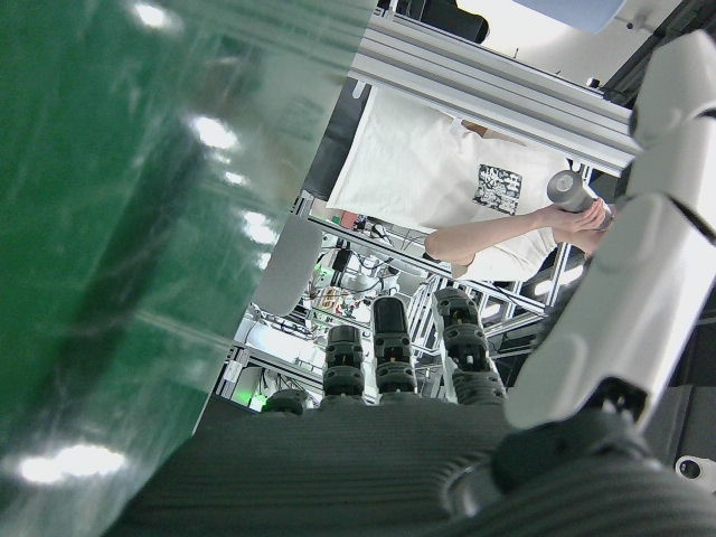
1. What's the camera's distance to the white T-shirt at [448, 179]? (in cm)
I'd estimate 126.4 cm.
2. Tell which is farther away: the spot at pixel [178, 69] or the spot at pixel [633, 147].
Looks like the spot at pixel [633, 147].
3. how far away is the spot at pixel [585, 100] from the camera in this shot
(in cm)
I'd estimate 53.3 cm.
